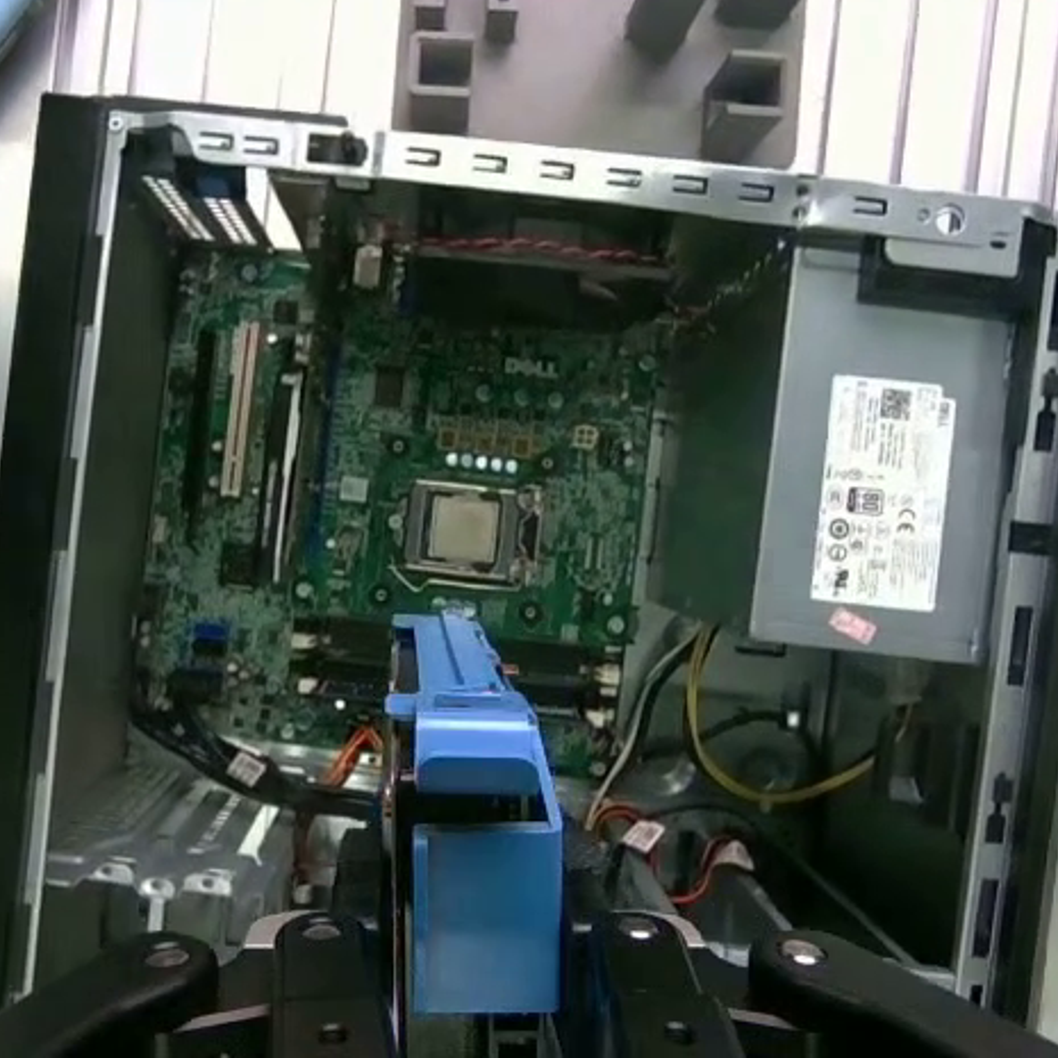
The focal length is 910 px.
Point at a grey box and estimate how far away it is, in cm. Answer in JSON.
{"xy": [877, 515], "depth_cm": 30.8}
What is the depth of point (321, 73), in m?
0.470
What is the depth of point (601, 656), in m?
0.445
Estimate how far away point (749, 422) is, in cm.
33.5
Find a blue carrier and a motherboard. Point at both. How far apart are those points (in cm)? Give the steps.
Blue carrier: pixel (467, 811), depth ≈ 12.9 cm
Motherboard: pixel (456, 490), depth ≈ 45.0 cm
Gap in the image plane ≈ 6.1 cm
Depth gap = 45.0 - 12.9 = 32.1 cm
Total distance = √(gap in the image plane² + depth gap²) = √(6.1² + 32.1²) = 32.7 cm
